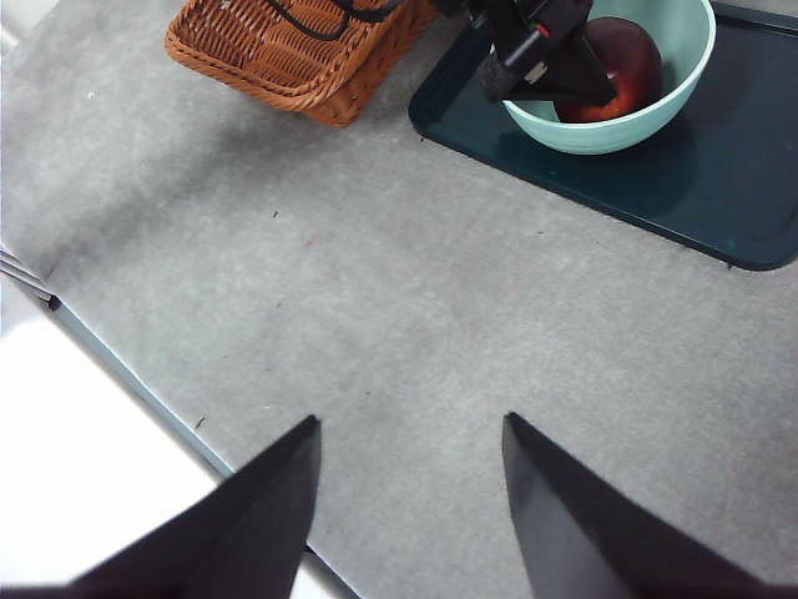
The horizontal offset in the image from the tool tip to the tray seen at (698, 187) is 16.4 cm to the right.
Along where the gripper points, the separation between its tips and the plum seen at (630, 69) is 22.9 cm.
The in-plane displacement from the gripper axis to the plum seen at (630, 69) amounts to 12.0 cm to the right and 7.7 cm up.
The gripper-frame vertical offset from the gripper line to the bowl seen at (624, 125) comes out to 5.0 cm up.
